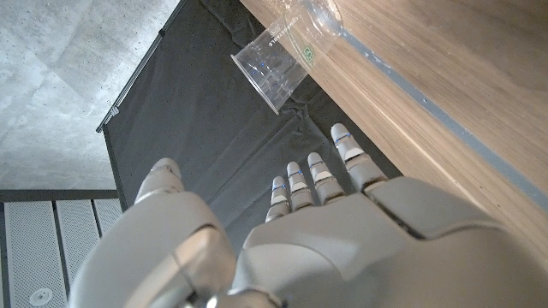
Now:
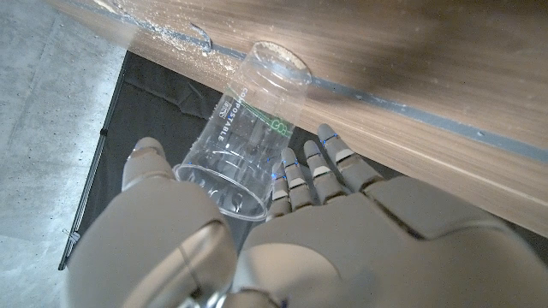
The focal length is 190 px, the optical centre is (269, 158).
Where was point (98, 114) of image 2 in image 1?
[162, 14]
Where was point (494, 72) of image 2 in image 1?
[424, 41]
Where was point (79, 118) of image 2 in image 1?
[146, 11]
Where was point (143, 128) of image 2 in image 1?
[196, 43]
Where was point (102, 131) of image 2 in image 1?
[160, 31]
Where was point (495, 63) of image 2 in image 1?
[424, 34]
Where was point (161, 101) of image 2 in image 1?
[218, 24]
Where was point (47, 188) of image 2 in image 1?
[105, 61]
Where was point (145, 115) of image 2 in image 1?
[201, 31]
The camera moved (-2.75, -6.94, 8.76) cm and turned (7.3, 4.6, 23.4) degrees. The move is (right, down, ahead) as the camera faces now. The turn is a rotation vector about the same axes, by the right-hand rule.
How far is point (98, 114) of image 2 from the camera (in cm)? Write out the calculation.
In image 1: (162, 14)
Lens distortion: small, but non-square pixels can throw off triangulation
Depth by eye ≈ 82.1 cm
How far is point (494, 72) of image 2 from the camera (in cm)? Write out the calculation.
In image 1: (424, 41)
Lens distortion: small, but non-square pixels can throw off triangulation
Depth by eye ≈ 8.2 cm
